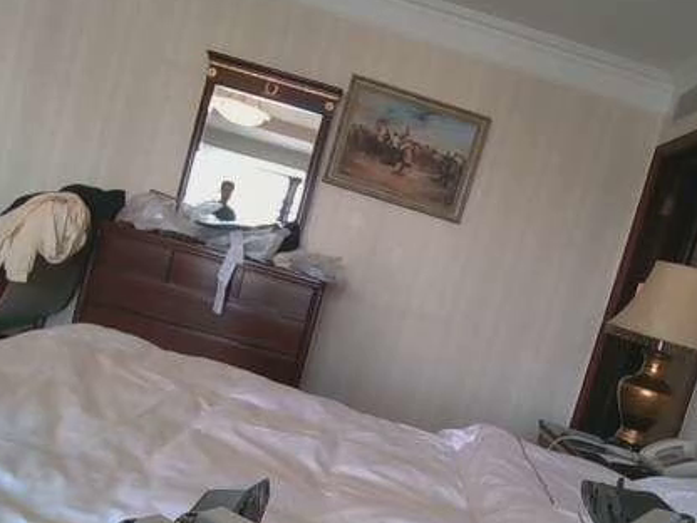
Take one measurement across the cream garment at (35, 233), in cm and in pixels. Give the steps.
True size: about 29.2 cm
Edges: (20, 206), (52, 262)
Size in the image = sqrt((52 - 20)^2 + (262 - 206)^2) = 64 px
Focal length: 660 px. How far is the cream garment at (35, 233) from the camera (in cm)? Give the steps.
Depth = focal length * true size / size in the image = 660 * 29.2 / 64 = 301.1 cm
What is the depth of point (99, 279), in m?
3.223
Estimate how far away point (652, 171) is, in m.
3.683
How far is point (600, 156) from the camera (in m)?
3.761
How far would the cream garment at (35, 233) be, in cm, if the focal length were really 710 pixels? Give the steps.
Depth = focal length * true size / size in the image = 710 * 29.2 / 64 = 323.9 cm
